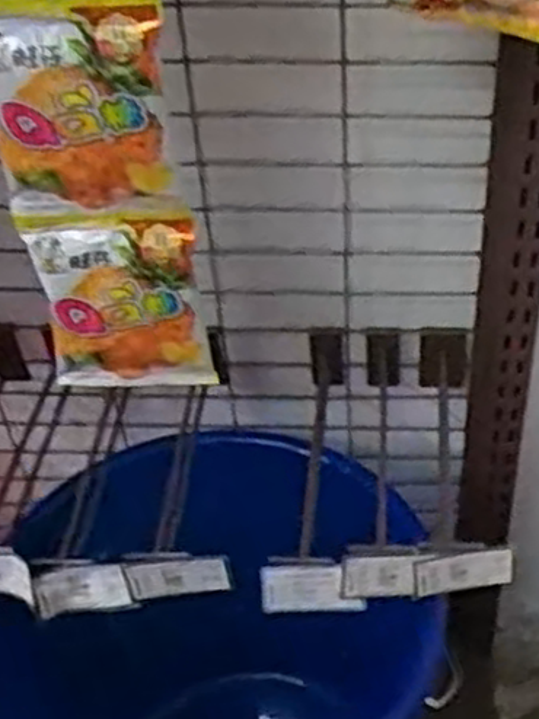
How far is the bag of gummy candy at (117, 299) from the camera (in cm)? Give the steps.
Edges: (17, 227), (194, 227)
Physical size ≈ 9.6 cm
Apparent size = 194 - 17 = 177 px
Focal length ≈ 1060 px
Distance = focal length * physical size / apparent size = 1060 * 9.6 / 177 = 57.5 cm
